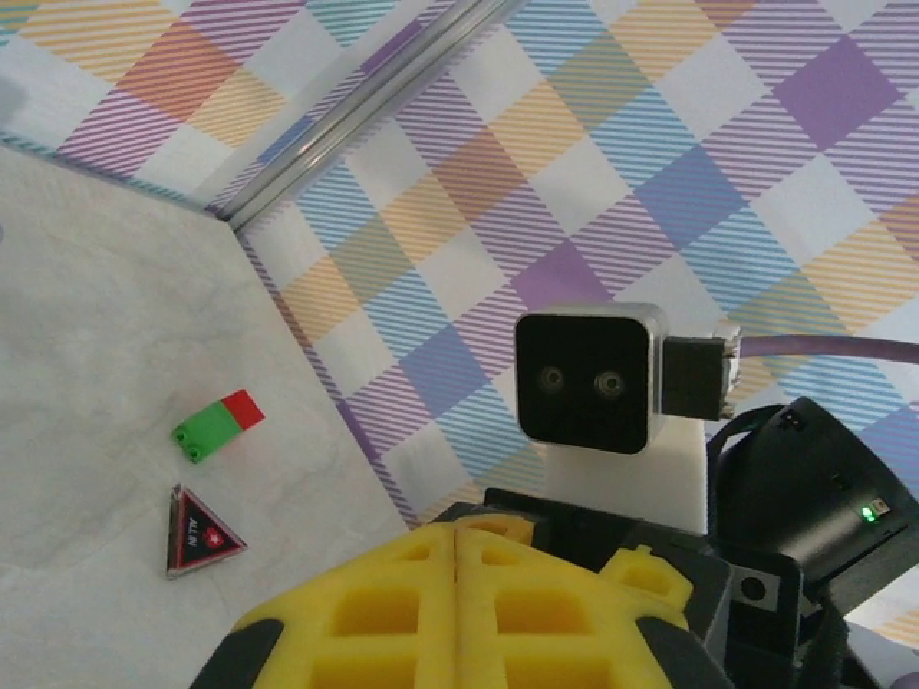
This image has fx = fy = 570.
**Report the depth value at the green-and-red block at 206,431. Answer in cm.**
Maybe 43.0 centimetres.

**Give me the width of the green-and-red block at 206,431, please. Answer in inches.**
My estimate is 1.2 inches.

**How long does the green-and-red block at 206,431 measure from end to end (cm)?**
It's about 7.0 centimetres long.

